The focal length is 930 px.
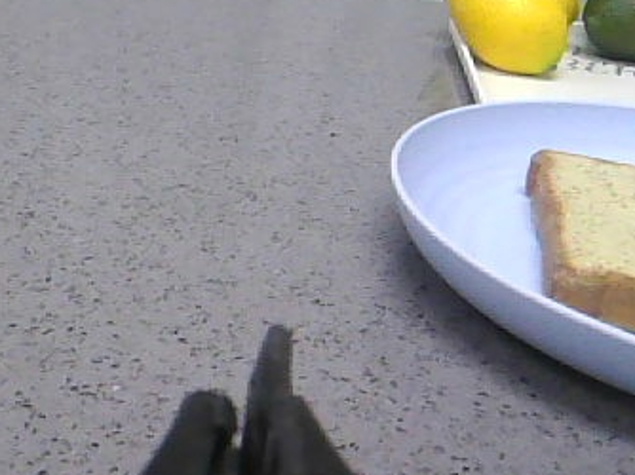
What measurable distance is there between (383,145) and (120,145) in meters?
0.124

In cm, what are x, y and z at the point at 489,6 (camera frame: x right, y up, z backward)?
(9.9, 13.3, -54.9)

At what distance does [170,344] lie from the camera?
0.875 ft

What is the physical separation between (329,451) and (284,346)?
0.098 feet

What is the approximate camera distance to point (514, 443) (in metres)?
0.246

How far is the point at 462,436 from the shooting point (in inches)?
9.71

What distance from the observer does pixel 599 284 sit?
28.8cm

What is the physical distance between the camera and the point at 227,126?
17.34 inches

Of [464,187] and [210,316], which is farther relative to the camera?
[464,187]

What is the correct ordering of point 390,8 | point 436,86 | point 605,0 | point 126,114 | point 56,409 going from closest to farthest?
point 56,409 < point 126,114 < point 436,86 < point 605,0 < point 390,8

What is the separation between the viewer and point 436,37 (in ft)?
2.126

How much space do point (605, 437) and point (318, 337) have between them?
8.4 centimetres

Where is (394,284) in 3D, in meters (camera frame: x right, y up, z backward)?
(0.026, -0.016, -0.318)

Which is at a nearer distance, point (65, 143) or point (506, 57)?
point (65, 143)

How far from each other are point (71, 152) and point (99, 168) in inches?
0.77

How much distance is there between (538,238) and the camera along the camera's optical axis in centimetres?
35.5

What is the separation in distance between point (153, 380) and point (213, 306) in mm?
44

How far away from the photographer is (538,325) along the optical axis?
0.851 feet

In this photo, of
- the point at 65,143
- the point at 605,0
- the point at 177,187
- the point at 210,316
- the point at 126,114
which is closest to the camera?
the point at 210,316

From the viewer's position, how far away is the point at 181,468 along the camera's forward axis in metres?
0.091

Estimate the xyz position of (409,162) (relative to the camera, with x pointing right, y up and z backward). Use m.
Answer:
(0.035, 0.028, -0.354)

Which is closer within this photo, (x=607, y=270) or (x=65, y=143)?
(x=607, y=270)

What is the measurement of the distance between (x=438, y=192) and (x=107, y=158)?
0.450 feet
